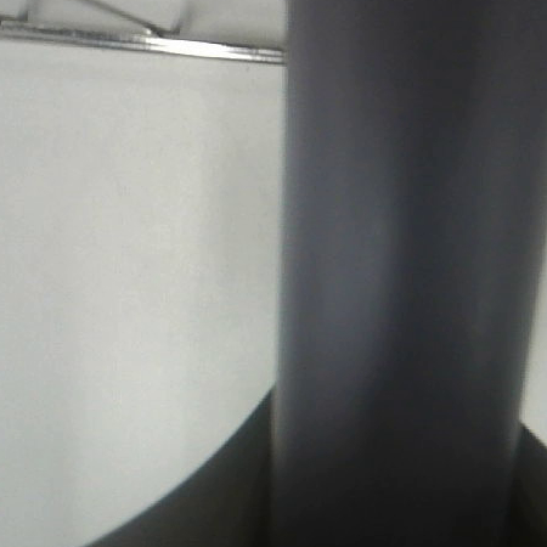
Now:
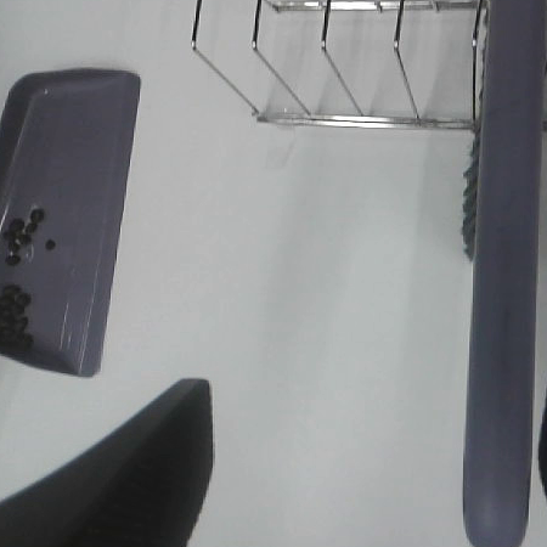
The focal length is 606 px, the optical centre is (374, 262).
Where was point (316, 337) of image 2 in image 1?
[7, 501]
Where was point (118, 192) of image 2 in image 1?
out of view
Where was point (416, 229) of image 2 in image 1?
[199, 292]
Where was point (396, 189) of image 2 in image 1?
[144, 200]
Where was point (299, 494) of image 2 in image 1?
out of view
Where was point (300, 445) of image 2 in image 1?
out of view
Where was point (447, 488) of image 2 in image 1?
out of view
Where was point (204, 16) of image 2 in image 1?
out of view
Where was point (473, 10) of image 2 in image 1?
out of view
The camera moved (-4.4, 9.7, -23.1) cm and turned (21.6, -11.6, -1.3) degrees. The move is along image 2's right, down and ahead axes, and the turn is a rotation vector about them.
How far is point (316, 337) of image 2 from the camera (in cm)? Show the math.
In image 1: (7, 501)
Lens distortion: small
Corrected for the turn = (7, 501) rotated by (-21.6, 11.6, 1.3) degrees = (84, 770)
Parallax in y = 770 - 337 = 433 px
Pixels from centre = 770 - 262 = 508 px
Depth = (focal length * move down - pixels from centre * move ahead) / parallax = (606 * 9.7 - 508 * (-23.1)) / 433 = (5878.2 - (-11734.8)) / 433 = 17613 / 433 = 40.7 cm
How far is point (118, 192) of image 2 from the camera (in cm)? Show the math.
In image 1: out of view, so can't triangulate
Depth by eye: about 44.2 cm
